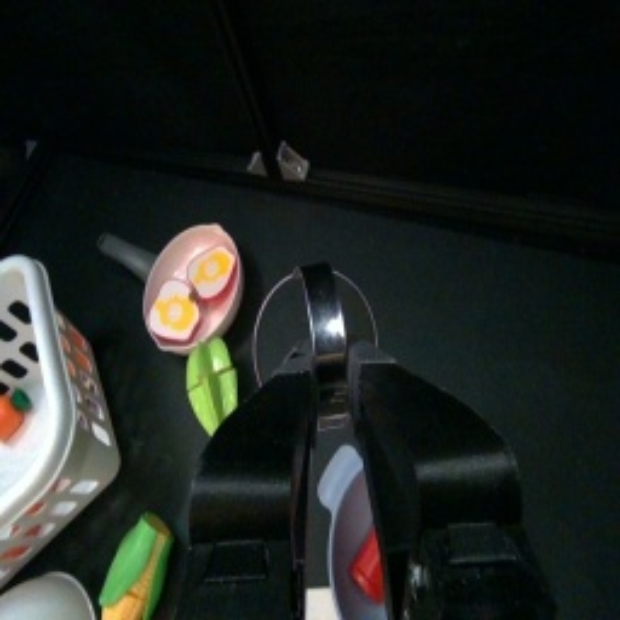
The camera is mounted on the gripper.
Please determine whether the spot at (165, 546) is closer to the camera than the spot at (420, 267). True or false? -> True.
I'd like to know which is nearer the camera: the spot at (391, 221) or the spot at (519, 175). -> The spot at (519, 175).
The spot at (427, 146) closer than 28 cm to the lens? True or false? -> False.
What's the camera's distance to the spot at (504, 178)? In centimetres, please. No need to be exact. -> 38 cm.
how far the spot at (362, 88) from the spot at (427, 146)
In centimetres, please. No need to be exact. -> 8 cm.
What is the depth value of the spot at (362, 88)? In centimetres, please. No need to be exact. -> 37 cm.
